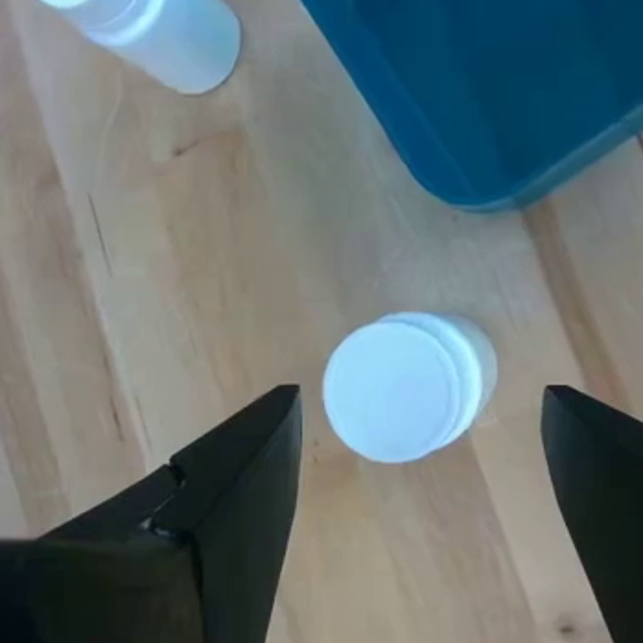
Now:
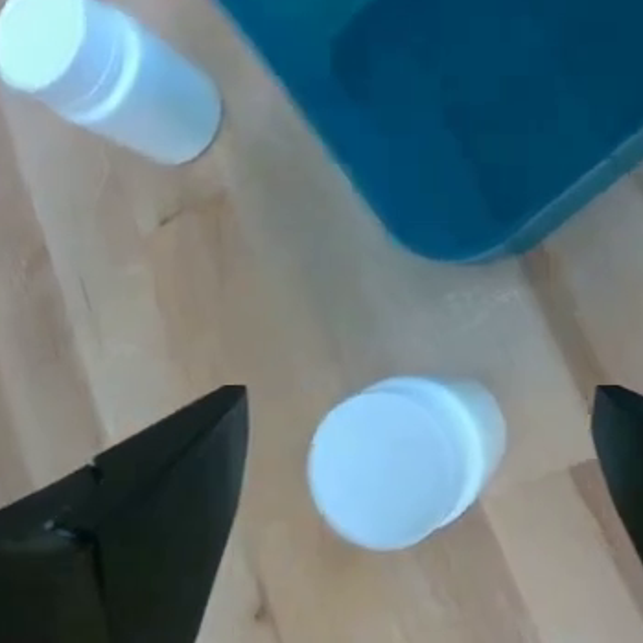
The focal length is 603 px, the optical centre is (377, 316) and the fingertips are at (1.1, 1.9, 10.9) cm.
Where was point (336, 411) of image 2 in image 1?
[349, 339]
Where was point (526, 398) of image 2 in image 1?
[518, 339]
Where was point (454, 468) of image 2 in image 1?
[448, 402]
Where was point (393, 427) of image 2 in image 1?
[400, 360]
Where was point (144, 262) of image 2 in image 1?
[156, 190]
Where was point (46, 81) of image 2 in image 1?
[77, 1]
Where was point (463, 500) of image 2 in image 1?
[456, 430]
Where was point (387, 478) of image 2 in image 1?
[394, 402]
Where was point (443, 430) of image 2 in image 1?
[442, 366]
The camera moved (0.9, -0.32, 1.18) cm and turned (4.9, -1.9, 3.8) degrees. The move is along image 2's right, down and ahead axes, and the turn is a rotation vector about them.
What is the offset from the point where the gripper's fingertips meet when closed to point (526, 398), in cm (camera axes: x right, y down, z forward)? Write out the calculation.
Match in image 1: (518, 339)
Lens distortion: small
Without the rotation = (518, 339) rotated by (-4.9, 1.9, -3.8) degrees = (543, 381)
Disparity in x = 543 - 526 = 17 px
Pixels from centre = 543 - 377 = 166 px
Depth = (focal length * move right - pixels from centre * move ahead) / disparity = (603 * 0.9 - 166 * 1.18) / 17 = (542.7 - 195.88) / 17 = 346.82 / 17 = 20.4 cm
Right of the camera = (x - centre x) * depth / focal length = (526 - 377) * 20.4 / 603 = 5.0 cm
Down from the camera = (y - centre y) * depth / focal length = (398 - 316) * 20.4 / 603 = 2.8 cm
Offset = (right, down, depth) - fingertips = (5.0, 2.8, 20.4) - (1.1, 1.9, 10.9) = (3.9, 0.9, 9.5) cm
Between the fingers? no
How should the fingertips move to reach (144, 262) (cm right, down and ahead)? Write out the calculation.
Match in image 1: (156, 190)
Lens distortion: small
Without the rotation = (156, 190) rotated by (-4.9, 1.9, -3.8) degrees = (175, 258)
Disparity in x = 175 - 144 = 31 px
Pixels from centre = 175 - 377 = -202 px
Depth = (focal length * move right - pixels from centre * move ahead) / disparity = (603 * 0.9 - (-202) * 1.18) / 31 = (542.7 - (-238.36)) / 31 = 781.06 / 31 = 25.2 cm
Right of the camera = (x - centre x) * depth / focal length = (144 - 377) * 25.2 / 603 = -9.7 cm
Down from the camera = (y - centre y) * depth / focal length = (262 - 316) * 25.2 / 603 = -2.3 cm
Offset = (right, down, depth) - fingertips = (-9.7, -2.3, 25.2) - (1.1, 1.9, 10.9) = (-10.8, -4.2, 14.3) cm
Between the fingers? no
